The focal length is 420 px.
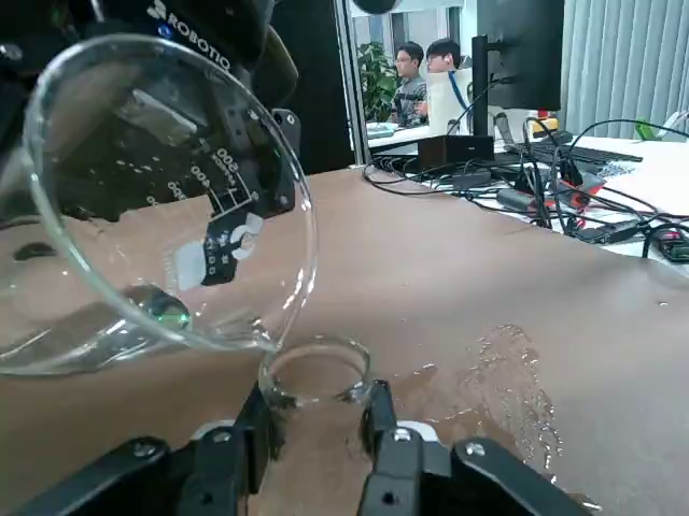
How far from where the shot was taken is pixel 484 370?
1.119 feet

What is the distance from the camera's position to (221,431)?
0.381 feet

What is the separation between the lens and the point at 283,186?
260mm

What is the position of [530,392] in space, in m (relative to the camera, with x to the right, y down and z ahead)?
(0.137, 0.100, 0.309)

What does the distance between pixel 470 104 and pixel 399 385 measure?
105.6 cm

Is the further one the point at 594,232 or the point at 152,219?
the point at 594,232

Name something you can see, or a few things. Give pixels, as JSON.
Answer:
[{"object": "tapered clear-glass flask", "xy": [314, 390]}]

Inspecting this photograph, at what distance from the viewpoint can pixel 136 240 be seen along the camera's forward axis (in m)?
0.245

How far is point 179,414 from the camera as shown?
339 mm

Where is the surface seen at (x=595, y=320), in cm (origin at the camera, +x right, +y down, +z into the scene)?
(23.3, 5.7, 38.5)

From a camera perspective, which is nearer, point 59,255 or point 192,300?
point 59,255

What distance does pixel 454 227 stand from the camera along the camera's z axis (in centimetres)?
68.3

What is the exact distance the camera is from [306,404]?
0.125 metres

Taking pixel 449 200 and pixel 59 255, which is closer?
pixel 59 255

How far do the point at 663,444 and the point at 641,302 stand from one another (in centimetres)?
19.0

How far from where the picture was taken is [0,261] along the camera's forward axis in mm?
201

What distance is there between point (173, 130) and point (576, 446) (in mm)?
313

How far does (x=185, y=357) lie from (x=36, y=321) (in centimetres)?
22.2
